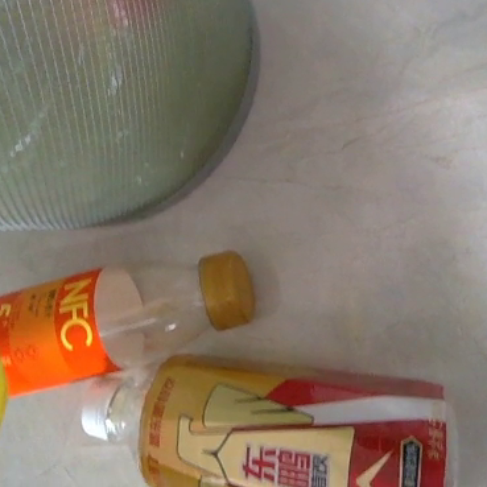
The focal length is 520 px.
### Find the left/right offset of the orange NFC bottle at (98, 322) relative to the tips of the gripper.
left by 3.2 inches

### Gripper needs to go left or right to reach the orange label at (40, 326)?
left

### Along the gripper's pointing direction, how far is the fingertip plane from the orange label at (40, 326)?
5.4 inches

### i need the depth for the orange NFC bottle at (98, 322)
10.3 inches

